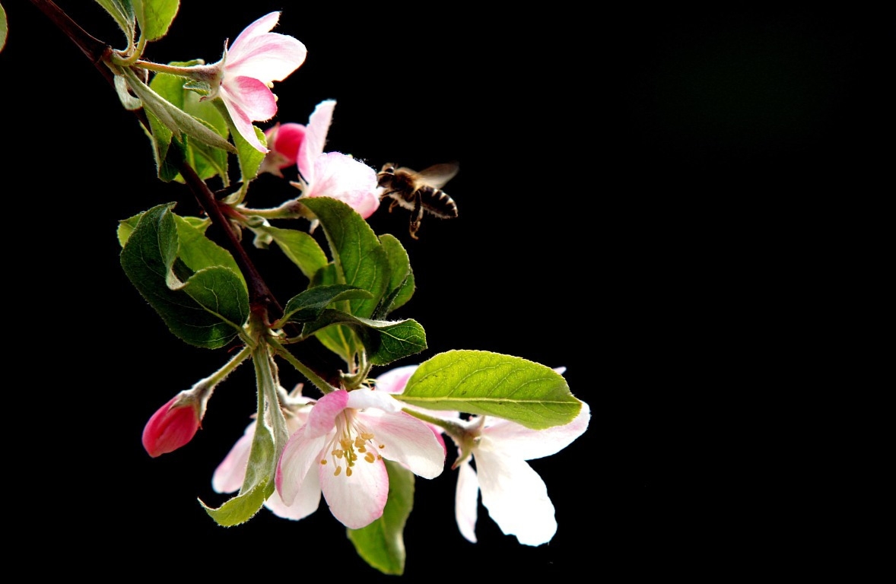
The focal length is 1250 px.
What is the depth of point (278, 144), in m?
0.273
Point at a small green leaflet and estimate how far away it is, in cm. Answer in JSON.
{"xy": [493, 388], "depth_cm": 22.7}
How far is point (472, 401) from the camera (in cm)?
22.9
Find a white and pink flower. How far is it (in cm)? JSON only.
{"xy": [354, 454], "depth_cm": 23.9}
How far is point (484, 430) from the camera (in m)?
0.252
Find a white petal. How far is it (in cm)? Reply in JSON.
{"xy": [535, 438], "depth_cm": 24.7}
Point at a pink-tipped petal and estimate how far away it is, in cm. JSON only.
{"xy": [407, 442], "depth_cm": 23.5}
